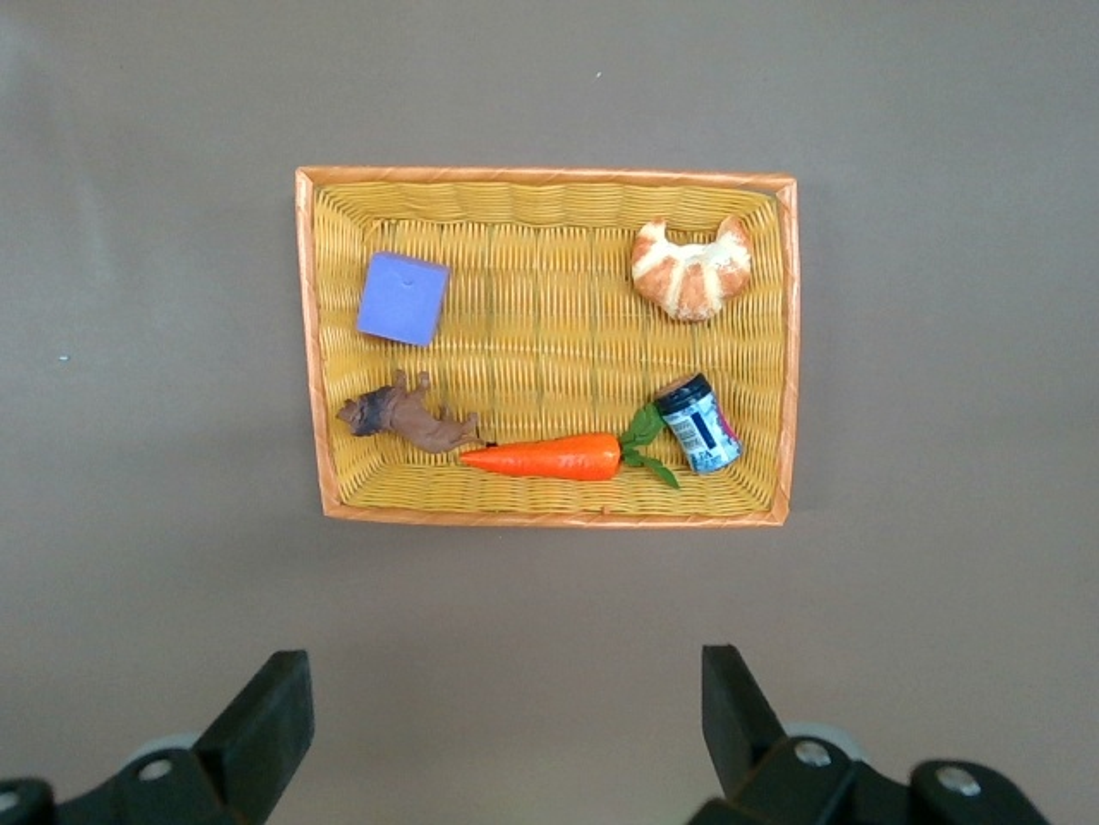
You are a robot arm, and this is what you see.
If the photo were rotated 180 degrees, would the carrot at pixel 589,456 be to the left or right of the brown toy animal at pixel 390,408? Left.
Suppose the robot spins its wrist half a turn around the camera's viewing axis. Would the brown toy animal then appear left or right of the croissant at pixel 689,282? Right.
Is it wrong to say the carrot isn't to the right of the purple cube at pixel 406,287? Yes.
